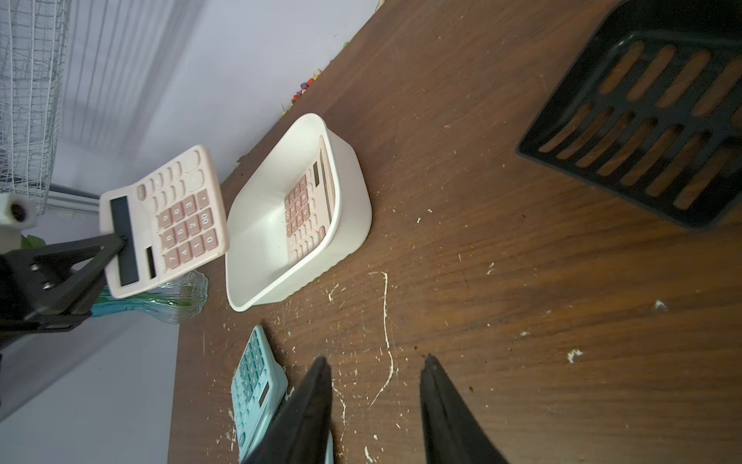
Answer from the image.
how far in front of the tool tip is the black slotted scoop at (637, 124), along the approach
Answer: 10.9 cm
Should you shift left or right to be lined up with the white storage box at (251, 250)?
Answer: left
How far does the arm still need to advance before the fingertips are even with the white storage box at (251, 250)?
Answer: 27.3 cm
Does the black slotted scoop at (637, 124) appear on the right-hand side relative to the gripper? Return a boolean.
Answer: true
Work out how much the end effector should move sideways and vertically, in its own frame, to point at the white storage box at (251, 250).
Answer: left by 18.7 cm, down by 11.9 cm
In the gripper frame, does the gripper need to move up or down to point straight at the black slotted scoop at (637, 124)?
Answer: up
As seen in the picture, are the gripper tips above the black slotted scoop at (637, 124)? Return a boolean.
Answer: false
